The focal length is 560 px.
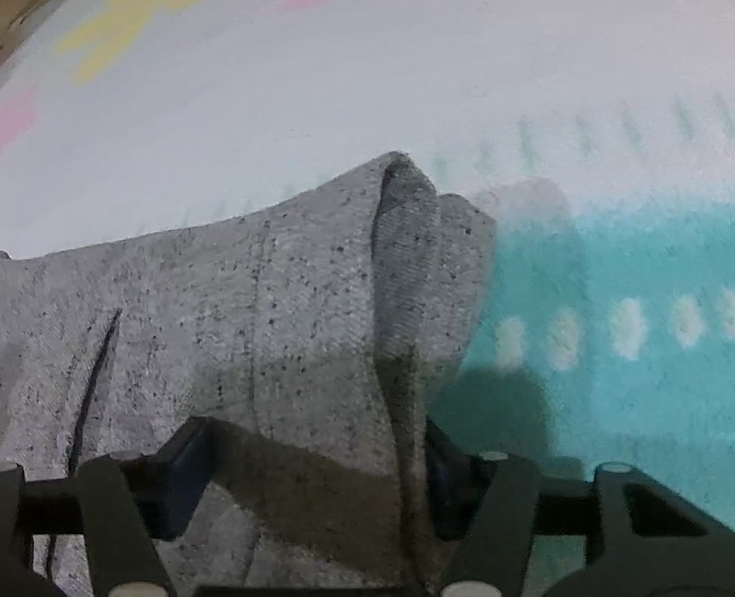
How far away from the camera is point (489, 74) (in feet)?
0.74

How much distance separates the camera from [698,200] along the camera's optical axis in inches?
6.12

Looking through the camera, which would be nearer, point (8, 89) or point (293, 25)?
point (293, 25)

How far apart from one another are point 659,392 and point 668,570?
0.283ft

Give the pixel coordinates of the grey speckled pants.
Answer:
(180, 328)

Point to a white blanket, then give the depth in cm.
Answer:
[302, 93], 27.9 cm

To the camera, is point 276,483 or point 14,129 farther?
point 14,129

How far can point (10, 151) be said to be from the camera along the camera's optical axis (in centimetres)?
47.6

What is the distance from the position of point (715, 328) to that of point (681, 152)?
0.07 meters

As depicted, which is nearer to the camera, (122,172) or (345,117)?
(345,117)

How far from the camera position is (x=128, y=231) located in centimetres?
28.0

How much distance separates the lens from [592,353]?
0.486 ft

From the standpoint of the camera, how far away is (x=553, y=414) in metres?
0.14

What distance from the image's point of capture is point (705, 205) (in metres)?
0.15

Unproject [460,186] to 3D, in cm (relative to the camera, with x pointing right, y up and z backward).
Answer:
(3.4, 4.0, -19.9)

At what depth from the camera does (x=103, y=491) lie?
0.08m

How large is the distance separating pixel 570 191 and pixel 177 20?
413 mm

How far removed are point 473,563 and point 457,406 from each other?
0.297ft

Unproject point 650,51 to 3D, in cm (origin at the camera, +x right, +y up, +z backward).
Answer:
(11.8, 10.1, -19.4)
